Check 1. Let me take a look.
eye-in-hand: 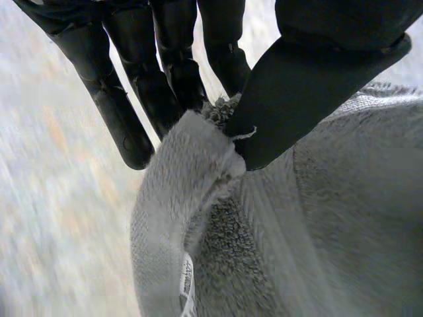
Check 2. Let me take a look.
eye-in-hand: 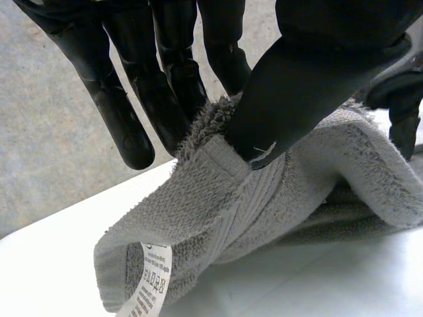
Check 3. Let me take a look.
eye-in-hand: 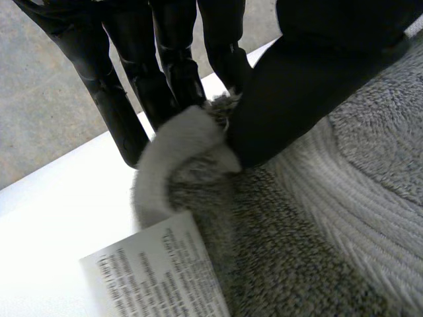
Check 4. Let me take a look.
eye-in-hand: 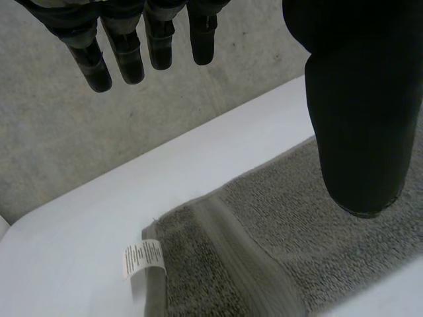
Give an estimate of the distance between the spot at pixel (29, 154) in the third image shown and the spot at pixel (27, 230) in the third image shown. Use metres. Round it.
0.23 m
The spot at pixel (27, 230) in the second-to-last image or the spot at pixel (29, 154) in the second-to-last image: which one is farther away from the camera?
The spot at pixel (29, 154) in the second-to-last image
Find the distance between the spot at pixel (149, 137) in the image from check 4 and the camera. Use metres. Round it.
0.65 m
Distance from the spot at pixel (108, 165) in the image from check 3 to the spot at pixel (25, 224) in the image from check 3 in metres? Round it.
0.12 m
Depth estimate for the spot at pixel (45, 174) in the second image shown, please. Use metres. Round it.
0.65 m
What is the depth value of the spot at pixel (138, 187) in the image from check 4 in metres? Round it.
0.50 m
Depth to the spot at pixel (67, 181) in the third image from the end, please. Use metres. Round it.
0.67 m
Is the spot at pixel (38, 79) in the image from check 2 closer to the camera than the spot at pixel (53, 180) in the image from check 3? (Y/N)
N
